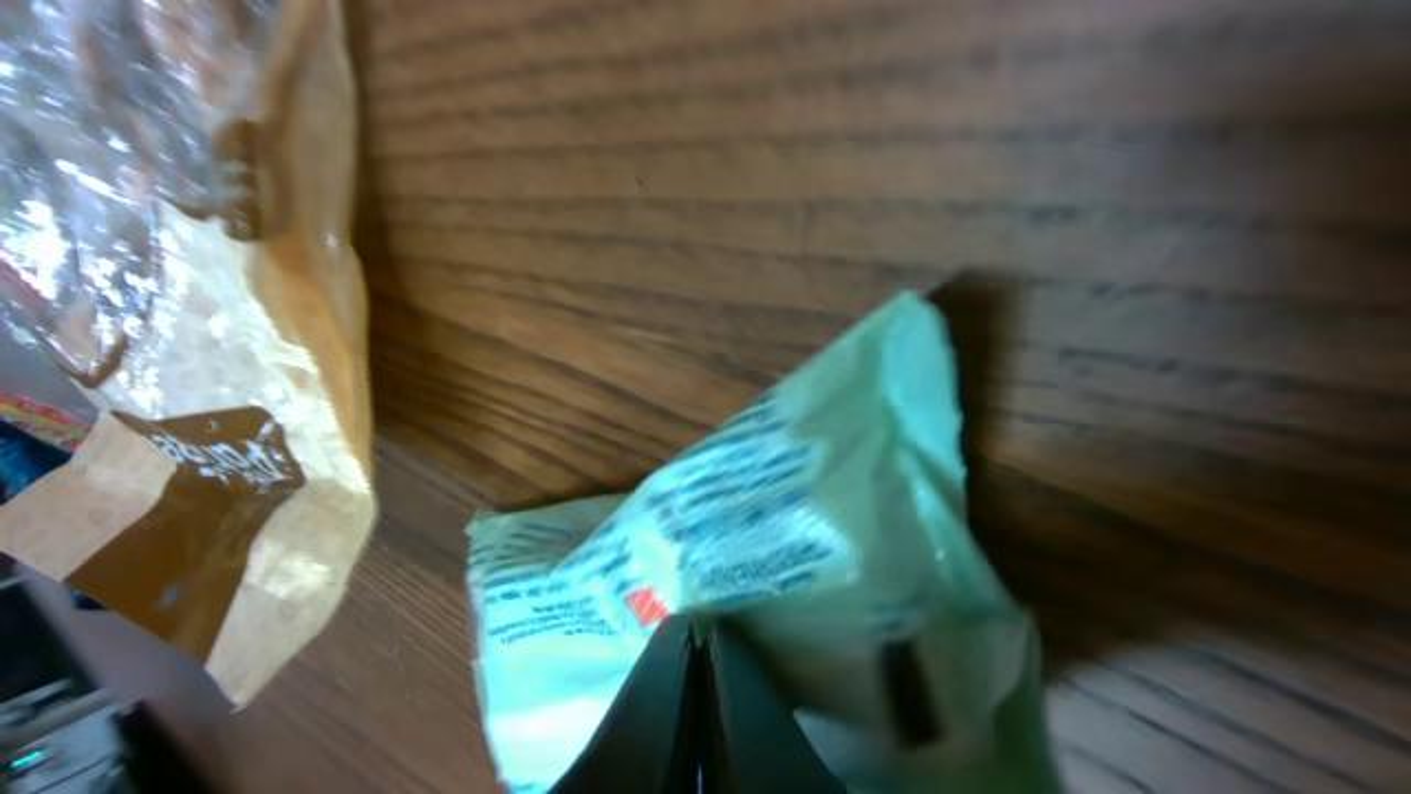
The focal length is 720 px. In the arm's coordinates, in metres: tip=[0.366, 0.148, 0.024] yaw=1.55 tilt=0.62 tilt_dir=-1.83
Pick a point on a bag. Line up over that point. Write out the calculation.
Bag: at (790, 530)
Going straight down, the gripper lands at: (805, 558)
Error right in the image ≈ 0.011 m, ignoring height (the point only appears left of the landing spot because of the viewpoint)
Error up in the image ≈ 0.019 m
Image right, in the arm's axes = (cos(yaw), sin(yaw)) = (cos(1.55), sin(1.55)) = (0.021, 1.000)
Image up, in the arm's axes = (-sin(yaw), cos(yaw)) = (-1.000, 0.021)
Move = error right × image right + error up × image up = 0.011 × (0.021, 1.000) + 0.019 × (-1.000, 0.021) = (-0.019, 0.011) m
Target = tip + move = (0.366, 0.148) + (-0.019, 0.011) = (0.347, 0.159) m
Length of the move = √((-0.019)² + 0.011²) = 0.022 m
Already lined up (within 0.02 m)? 0.022 ≥ 0.02, so no
